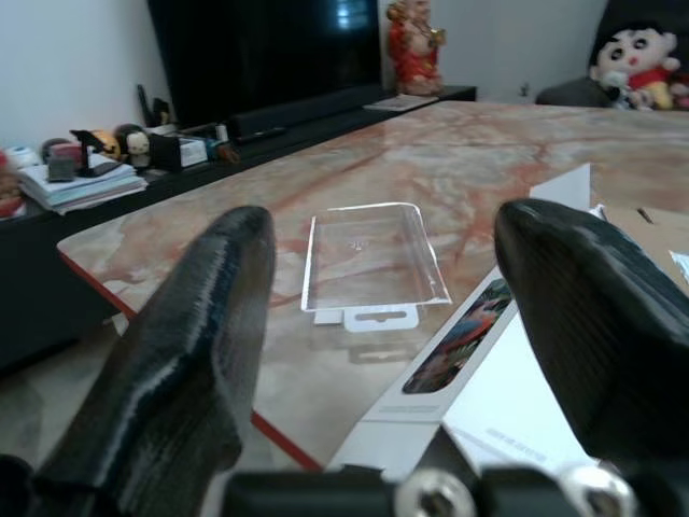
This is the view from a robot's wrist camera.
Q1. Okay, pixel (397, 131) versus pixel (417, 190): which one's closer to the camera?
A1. pixel (417, 190)

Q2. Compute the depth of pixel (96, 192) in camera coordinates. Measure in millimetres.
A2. 1075 millimetres

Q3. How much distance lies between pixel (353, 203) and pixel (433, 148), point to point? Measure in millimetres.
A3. 245 millimetres

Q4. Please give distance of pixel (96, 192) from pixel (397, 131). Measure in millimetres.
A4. 753 millimetres

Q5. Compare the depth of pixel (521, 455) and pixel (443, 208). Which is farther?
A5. pixel (443, 208)

